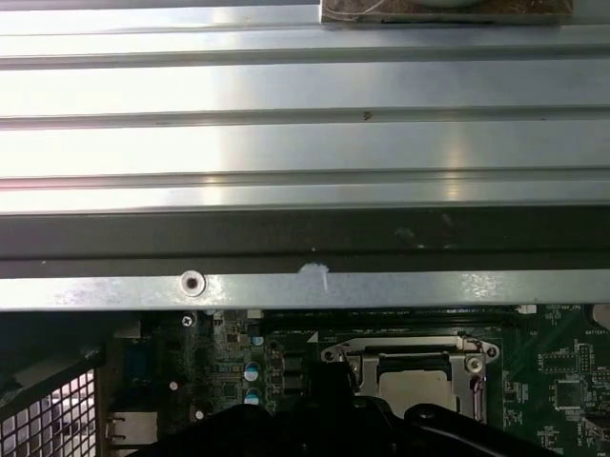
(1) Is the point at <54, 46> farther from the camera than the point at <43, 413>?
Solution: Yes
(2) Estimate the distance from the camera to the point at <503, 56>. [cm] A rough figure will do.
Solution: 25
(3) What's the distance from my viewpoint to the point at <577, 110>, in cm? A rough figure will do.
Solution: 24
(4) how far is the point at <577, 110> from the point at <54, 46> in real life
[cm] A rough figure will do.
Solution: 34
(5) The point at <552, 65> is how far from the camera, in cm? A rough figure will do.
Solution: 24
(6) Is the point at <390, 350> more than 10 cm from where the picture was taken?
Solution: Yes
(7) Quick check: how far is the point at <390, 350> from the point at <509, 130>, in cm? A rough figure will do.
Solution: 16
